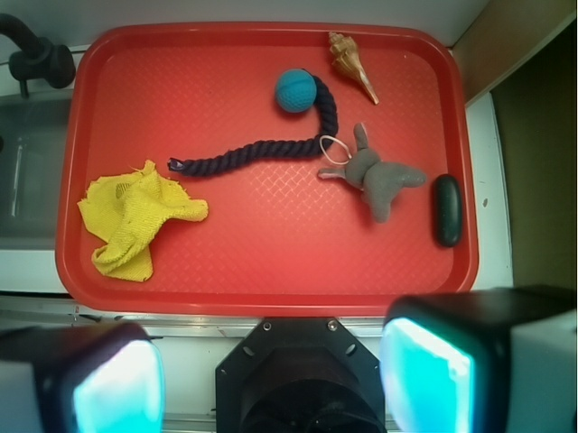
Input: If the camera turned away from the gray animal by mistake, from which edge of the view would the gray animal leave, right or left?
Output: right
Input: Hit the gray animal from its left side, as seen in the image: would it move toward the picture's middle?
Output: no
